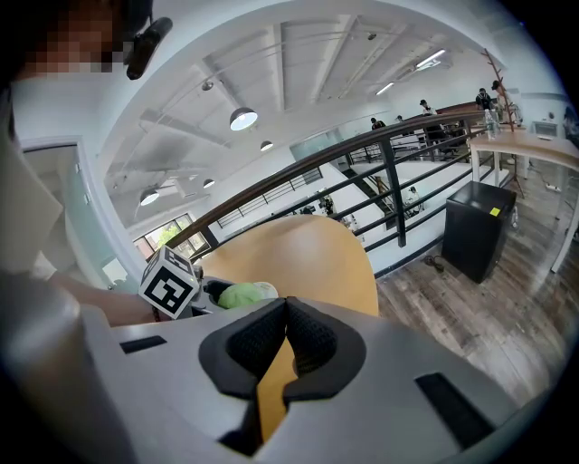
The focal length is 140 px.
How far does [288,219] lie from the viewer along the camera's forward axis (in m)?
0.694

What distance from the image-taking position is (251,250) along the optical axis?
55.8 cm

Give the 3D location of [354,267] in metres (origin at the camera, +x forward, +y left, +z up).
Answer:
(0.244, -0.126, -0.078)

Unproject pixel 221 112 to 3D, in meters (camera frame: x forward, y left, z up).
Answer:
(3.293, 2.160, 3.623)

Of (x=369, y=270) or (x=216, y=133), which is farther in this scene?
(x=216, y=133)

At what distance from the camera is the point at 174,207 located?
4338mm

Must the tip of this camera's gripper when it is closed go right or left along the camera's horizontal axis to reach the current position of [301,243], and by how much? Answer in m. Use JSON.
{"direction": "right", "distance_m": 0.045}

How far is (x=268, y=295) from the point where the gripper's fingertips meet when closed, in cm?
18.5

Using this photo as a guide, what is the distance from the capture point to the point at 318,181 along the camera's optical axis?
232.51 inches

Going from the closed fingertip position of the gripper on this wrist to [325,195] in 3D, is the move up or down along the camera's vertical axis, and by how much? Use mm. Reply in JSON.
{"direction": "up", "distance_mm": 255}

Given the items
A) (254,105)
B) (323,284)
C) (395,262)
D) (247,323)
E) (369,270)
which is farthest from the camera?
(254,105)

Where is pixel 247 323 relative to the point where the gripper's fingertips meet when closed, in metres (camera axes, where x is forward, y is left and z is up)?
(-0.044, 0.016, 0.001)

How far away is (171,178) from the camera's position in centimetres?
315.9

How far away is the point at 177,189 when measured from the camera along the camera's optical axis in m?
3.445

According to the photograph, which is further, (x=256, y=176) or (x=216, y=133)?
(x=256, y=176)

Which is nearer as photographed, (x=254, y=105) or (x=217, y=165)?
(x=254, y=105)

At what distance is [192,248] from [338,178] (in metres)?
6.562

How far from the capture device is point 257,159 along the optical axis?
19.802 feet

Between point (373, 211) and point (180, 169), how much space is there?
21.944ft

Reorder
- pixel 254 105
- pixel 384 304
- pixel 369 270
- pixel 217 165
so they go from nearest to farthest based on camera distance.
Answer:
pixel 369 270
pixel 384 304
pixel 254 105
pixel 217 165

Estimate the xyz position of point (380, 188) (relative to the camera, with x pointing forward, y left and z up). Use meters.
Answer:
(4.639, -3.542, 1.496)

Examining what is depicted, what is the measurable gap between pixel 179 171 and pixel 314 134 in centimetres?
615.3

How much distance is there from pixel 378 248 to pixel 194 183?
5.593 m

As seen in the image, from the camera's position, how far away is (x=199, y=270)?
0.691 ft

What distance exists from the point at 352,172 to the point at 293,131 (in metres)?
3.388

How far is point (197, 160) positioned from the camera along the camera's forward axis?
4.976 meters

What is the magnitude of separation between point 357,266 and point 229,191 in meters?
7.089
